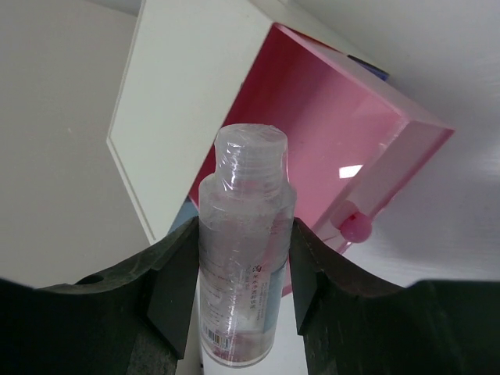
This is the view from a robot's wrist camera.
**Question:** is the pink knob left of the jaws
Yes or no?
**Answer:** No.

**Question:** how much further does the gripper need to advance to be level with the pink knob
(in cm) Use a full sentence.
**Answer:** Along the gripper's pointing direction, the pink knob lies ahead of the fingertips by 1.8 centimeters.

